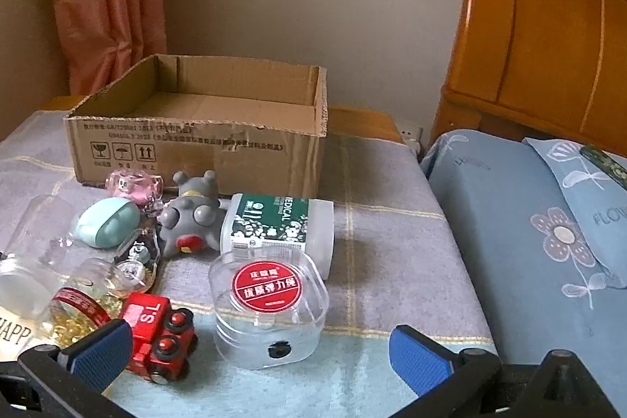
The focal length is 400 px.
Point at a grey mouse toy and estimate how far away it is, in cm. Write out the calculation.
Position in the image: (190, 221)
Edge pixels: (158, 216), (221, 208)
Size in pixels = sqrt((221 - 158)^2 + (216 - 208)^2) = 64 px
Actual size ≈ 5.2 cm
Distance = focal length * actual size / size in pixels = 400 * 5.2 / 64 = 32.5 cm
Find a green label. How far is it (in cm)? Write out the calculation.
Position in the image: (265, 221)
Edge pixels: (233, 219), (307, 224)
Size in pixels = sqrt((307 - 233)^2 + (224 - 219)^2) = 74 px
Actual size ≈ 5.6 cm
Distance = focal length * actual size / size in pixels = 400 * 5.6 / 74 = 30.3 cm
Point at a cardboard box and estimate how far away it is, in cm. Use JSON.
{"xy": [158, 126], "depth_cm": 34.4}
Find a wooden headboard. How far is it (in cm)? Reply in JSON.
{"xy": [581, 39], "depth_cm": 62.1}
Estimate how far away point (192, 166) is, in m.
0.366
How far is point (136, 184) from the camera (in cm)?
36.4
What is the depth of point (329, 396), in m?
0.236
